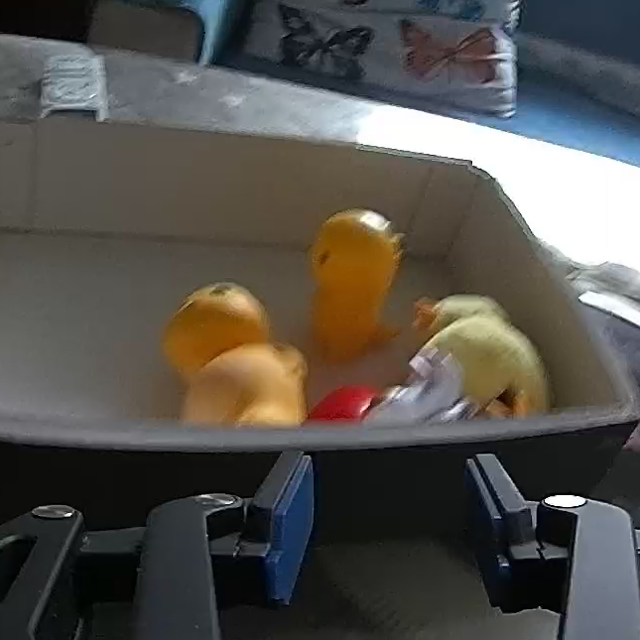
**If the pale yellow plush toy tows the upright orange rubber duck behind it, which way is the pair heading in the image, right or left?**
Right.

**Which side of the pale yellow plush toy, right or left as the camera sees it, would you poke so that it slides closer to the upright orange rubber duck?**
Right.

